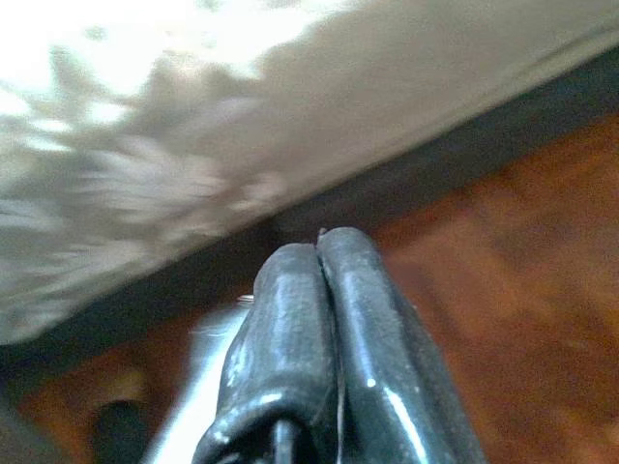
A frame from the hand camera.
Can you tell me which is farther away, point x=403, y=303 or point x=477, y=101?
point x=477, y=101
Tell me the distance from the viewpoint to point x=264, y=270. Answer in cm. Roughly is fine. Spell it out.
eight centimetres
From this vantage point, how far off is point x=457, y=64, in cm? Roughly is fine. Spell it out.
twenty-seven centimetres
